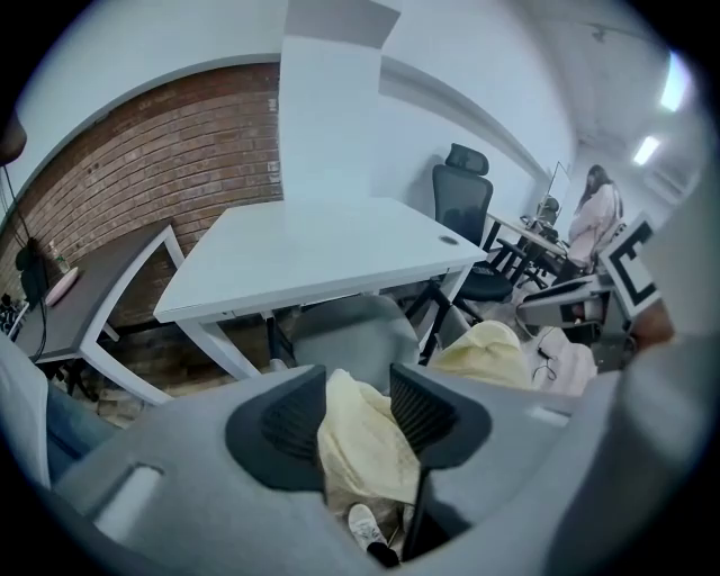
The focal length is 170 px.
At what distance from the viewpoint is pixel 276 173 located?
726 mm

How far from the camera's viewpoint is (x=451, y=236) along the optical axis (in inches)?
19.99

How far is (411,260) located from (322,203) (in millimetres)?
497

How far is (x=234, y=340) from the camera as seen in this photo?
3.163 ft

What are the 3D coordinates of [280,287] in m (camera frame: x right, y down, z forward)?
(-0.133, 0.004, 0.268)

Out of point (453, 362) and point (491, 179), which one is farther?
point (491, 179)

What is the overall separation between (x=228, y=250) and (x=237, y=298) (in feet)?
0.600

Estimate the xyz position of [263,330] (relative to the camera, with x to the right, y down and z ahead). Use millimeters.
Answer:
(-666, 311, 1057)

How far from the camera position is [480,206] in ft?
3.378

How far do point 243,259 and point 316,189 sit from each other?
540 millimetres

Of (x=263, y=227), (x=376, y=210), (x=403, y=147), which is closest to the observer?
(x=263, y=227)

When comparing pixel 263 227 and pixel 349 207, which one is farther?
pixel 349 207

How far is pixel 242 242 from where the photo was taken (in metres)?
0.371

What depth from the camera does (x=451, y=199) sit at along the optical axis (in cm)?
99.9

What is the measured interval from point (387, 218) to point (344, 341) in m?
0.449

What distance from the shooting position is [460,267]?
476 millimetres

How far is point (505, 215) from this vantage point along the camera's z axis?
1.154m

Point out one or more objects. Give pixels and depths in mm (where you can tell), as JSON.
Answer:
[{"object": "yellow cloth", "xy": [361, 451]}, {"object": "chair", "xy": [349, 327], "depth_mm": 591}]
